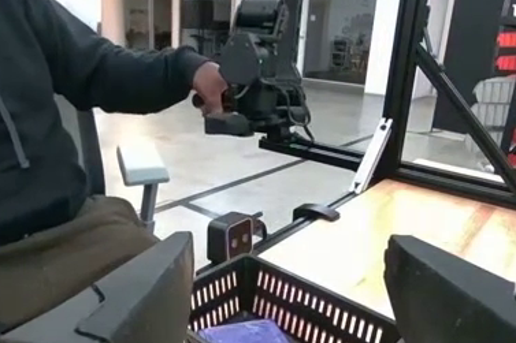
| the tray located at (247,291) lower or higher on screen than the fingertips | lower |
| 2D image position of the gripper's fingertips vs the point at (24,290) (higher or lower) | higher |
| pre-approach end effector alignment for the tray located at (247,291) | 8 mm to the left, 177 mm down |
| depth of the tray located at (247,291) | 387 mm |
